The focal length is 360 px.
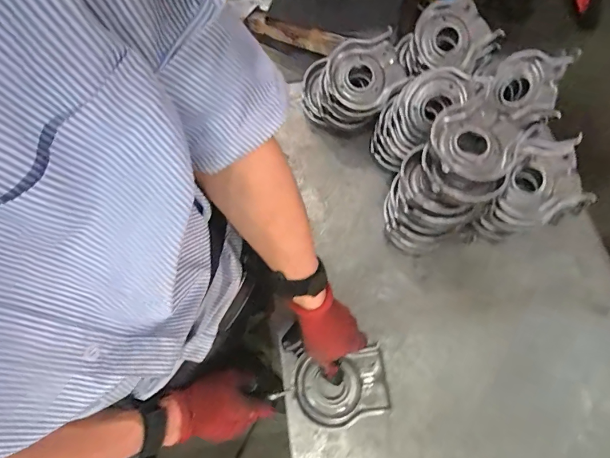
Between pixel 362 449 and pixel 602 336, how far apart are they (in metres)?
0.36

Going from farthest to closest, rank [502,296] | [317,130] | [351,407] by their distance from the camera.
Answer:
1. [317,130]
2. [502,296]
3. [351,407]

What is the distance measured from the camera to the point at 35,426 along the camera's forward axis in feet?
0.83

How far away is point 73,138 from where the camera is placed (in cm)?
28.4

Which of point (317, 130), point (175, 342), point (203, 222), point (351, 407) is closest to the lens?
point (175, 342)

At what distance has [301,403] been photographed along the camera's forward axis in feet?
1.55

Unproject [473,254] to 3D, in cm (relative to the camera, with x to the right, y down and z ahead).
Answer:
(25.1, 3.8, 53.9)

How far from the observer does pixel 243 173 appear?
0.30 meters

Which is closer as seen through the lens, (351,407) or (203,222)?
(203,222)

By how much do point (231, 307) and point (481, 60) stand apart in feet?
1.76

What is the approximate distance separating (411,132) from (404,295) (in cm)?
23.6

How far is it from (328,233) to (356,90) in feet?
0.74

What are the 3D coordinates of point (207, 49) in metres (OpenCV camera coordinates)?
(-0.066, -0.121, 0.246)

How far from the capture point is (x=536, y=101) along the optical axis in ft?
1.80

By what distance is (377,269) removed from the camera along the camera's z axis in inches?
21.48

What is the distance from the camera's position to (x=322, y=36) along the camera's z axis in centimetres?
128.2

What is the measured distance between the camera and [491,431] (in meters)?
0.47

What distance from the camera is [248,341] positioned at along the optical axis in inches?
19.60

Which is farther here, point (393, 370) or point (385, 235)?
point (385, 235)

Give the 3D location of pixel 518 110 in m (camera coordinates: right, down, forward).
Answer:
(0.321, -0.178, 0.545)

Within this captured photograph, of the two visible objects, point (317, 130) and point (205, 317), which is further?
point (317, 130)

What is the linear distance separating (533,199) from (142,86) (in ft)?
1.61

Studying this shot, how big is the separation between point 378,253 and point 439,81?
0.847ft
